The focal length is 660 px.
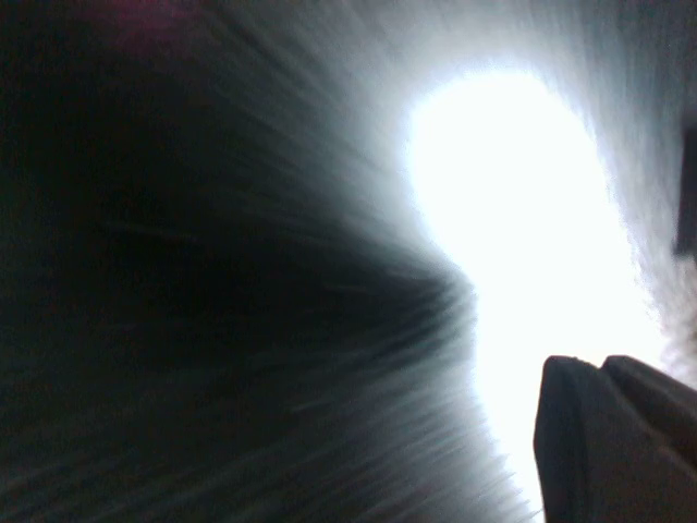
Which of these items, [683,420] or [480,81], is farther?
[480,81]

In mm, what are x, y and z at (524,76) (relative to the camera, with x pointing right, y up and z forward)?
(30, 33, 111)

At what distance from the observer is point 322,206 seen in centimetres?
10.4

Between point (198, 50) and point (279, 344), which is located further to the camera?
point (279, 344)

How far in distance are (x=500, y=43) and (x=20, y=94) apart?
2.80 inches

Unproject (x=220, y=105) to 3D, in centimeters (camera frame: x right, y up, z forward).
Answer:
(-1.7, 2.4, 9.2)

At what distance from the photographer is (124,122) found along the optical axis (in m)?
0.087

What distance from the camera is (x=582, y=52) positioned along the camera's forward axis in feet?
0.373

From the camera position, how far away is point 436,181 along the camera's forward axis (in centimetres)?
11.0

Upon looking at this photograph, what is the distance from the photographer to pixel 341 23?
3.74 inches

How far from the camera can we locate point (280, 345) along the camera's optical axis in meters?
0.109

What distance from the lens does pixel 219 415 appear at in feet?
0.358

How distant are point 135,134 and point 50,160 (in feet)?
0.036

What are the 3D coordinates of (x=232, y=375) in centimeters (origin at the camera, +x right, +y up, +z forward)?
(-1.8, -1.6, 10.8)

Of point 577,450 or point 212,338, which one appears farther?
point 212,338

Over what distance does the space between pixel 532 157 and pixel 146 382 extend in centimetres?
7.5

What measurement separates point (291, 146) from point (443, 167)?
27 millimetres

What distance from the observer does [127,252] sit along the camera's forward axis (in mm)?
94

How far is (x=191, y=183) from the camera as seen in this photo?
3.69 inches

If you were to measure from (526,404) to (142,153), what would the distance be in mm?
90
